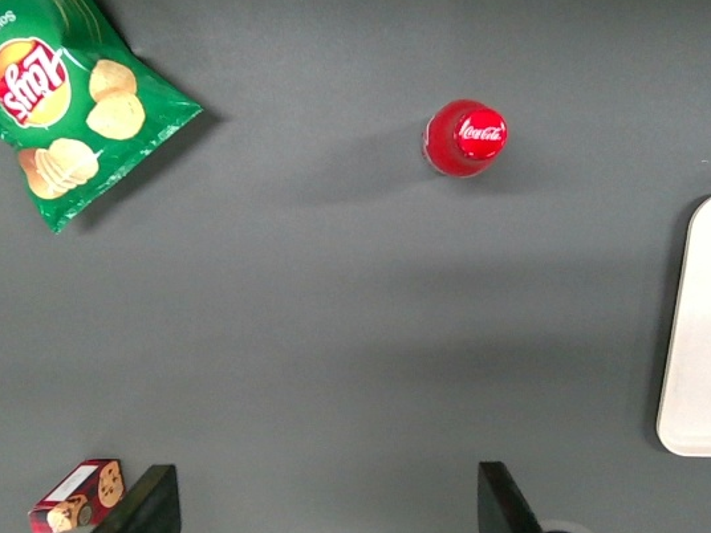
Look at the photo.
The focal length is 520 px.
Query: What's the approach distance from the fingertips to the box near x=85, y=497? (in centimetres)
Result: roughly 30.9 cm
Query: Would you say the box near x=85, y=497 is left or right of the gripper?
Result: left
Query: In the tool frame, what's the up-or-down component of the offset to the box near x=85, y=497 from the tool axis? (in centimetres)
Result: down: 19.5 cm
